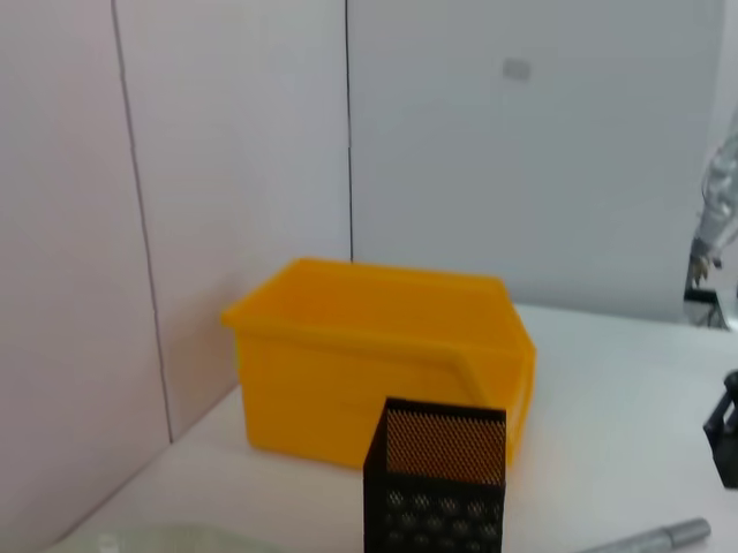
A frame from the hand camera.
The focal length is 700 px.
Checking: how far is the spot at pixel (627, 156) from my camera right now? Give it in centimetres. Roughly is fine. It's about 77 cm away.
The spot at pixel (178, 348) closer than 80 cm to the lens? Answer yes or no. Yes.
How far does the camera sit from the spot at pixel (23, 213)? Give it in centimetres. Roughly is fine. It's roughly 41 cm from the lens.
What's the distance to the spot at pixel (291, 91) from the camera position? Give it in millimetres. The spot at pixel (291, 91) sits about 698 mm away.
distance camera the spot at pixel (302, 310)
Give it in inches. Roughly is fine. It's 25 in away.
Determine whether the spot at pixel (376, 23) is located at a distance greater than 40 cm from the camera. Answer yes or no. Yes.
